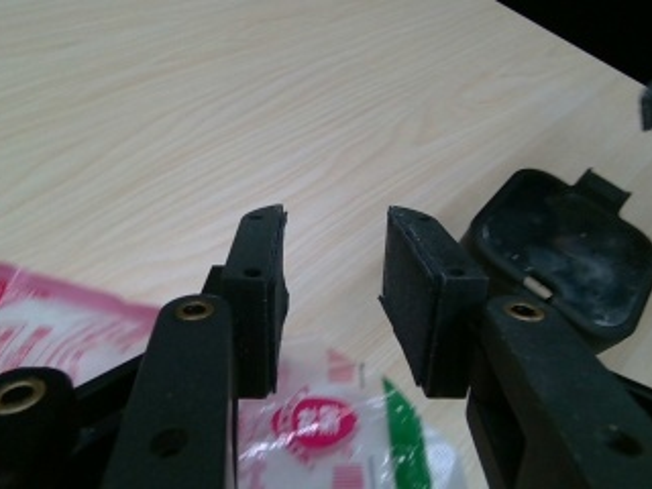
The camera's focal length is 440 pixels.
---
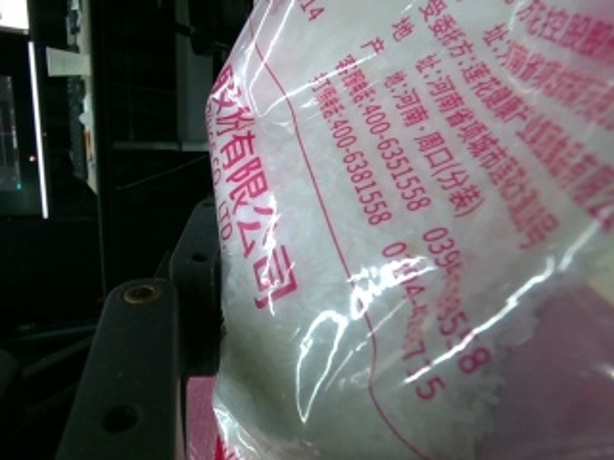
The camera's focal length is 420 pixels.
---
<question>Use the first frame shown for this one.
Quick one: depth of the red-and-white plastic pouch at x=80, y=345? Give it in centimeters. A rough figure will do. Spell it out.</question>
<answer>Seventeen centimetres.</answer>
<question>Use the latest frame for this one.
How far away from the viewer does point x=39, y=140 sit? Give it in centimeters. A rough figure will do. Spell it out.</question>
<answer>One hundred thirty-four centimetres.</answer>
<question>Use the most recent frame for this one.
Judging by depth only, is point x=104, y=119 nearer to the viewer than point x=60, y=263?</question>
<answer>Yes.</answer>
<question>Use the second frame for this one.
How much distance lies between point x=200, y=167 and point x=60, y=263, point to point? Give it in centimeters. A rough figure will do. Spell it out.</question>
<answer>Sixty-three centimetres.</answer>
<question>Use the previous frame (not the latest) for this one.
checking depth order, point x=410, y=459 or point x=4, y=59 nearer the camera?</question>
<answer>Point x=410, y=459.</answer>
